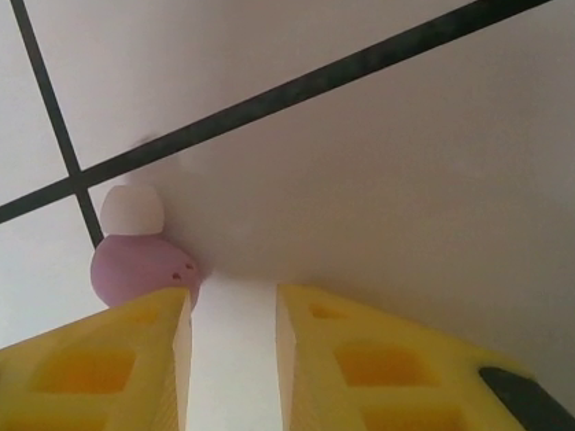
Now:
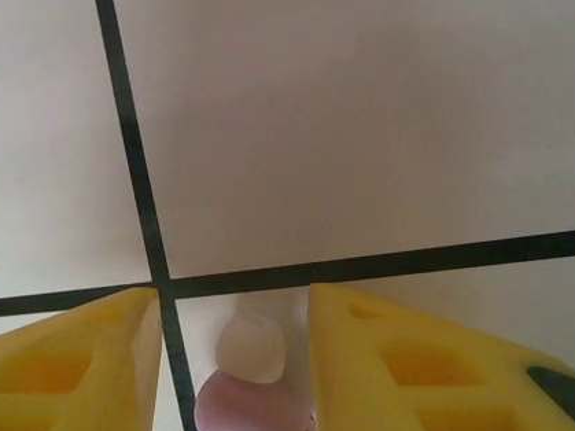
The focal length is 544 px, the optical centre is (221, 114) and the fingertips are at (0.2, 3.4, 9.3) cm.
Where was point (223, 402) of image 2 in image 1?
[111, 262]
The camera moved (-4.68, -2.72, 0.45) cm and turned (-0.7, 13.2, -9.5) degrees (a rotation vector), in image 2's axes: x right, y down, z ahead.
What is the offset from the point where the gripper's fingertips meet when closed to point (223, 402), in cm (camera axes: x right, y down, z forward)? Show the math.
In image 1: (111, 262)
Lens distortion: small
Without the rotation = (111, 262) rotated by (0.7, -13.2, 9.5) degrees = (-52, 234)
Disparity in x = -52 − 223 = -275 px
Pixels from centre = -52 − 221 = -273 px
Depth = (focal length × move right − pixels from centre × move ahead) / disparity = (544 × (-4.68) − (-273) × 0.45) / (-275) = (-2545.92 − (-122.85)) / (-275) = -2423.07 / (-275) = 8.8 cm
Right of the camera = (x − centre x) × depth / focal length = (223 − 221) × 8.8 / 544 = 0.0 cm
Down from the camera = (y − centre y) × depth / focal length = (402 − 114) × 8.8 / 544 = 4.7 cm
From the fingertips = (right, down, depth) − fingertips = (0.0, 4.7, 8.8) − (0.2, 3.4, 9.3) = (-0.2, 1.3, -0.5) cm
Between the fingers? yes
